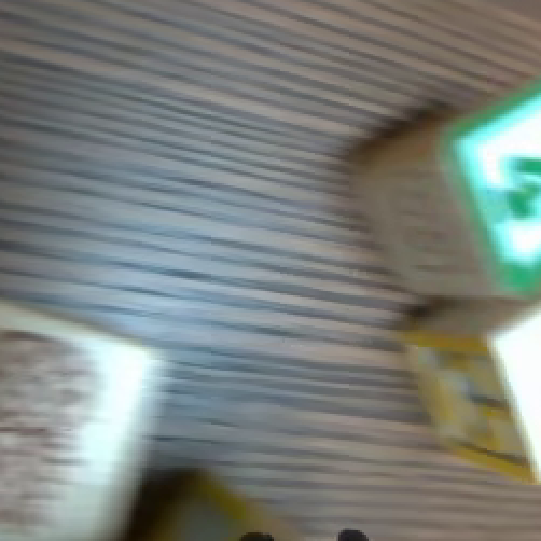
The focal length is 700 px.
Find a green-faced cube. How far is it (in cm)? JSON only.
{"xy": [488, 188], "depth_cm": 11.3}
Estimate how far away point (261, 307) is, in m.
0.132
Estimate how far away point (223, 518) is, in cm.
11.2
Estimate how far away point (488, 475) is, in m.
0.155
